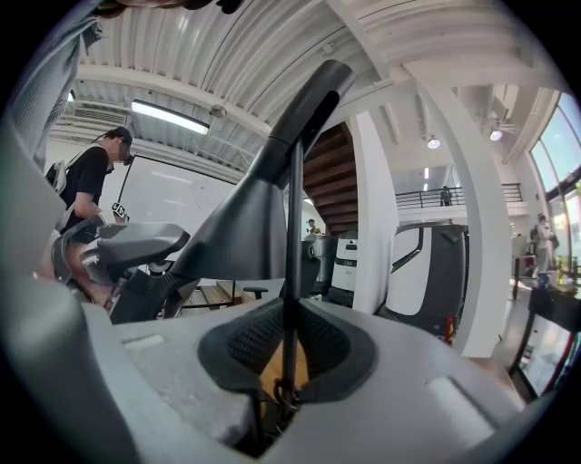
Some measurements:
**Find the distance between the spot at (386, 257) and the camera. Tell me briefly.**
1.67m or so.

**What is the Euclidean distance between the spot at (238, 286) and the spot at (187, 145)? Tell me briefly.**
They're about 3.07m apart.

**Give me the range from the camera to the spot at (405, 183). Tell me briefly.**
Somewhere near 5.02m.

**how far away is the spot at (187, 145) from the camera in this shot
Tell me briefly.**
Estimated at 2.13m.

**I need the actual distance from the spot at (343, 218) to the spot at (398, 255), not the on-screen one. Tell me briefly.**
About 1.92m, straight-line.

**Need the camera-distance difference: the spot at (238, 286) minus the spot at (398, 255). Tell me briefly.**
Approximately 1.42m.

